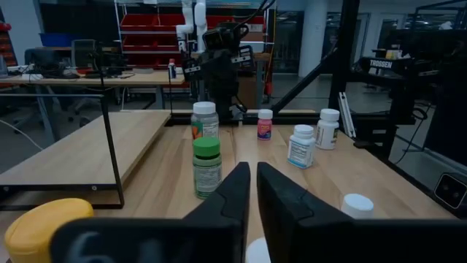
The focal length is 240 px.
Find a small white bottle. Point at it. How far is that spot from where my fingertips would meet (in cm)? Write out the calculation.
Where the fingertips would meet: at (256, 175), depth ≈ 11.0 cm
Small white bottle: at (302, 141), depth ≈ 48.8 cm
Ahead = object depth - fingertip depth = 48.8 - 11.0 = 37.8 cm
Right of the fingertips ≈ 12.9 cm
Down from the fingertips ≈ -0.4 cm
Straight-line distance = √(ahead² + right² + down²) = √(37.8² + 12.9² + (-0.4)²) = 39.9 cm
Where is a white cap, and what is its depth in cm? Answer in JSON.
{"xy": [357, 204], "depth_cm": 28.2}
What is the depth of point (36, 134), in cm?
299.3
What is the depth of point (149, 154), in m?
0.55
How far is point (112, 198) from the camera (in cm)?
38.0
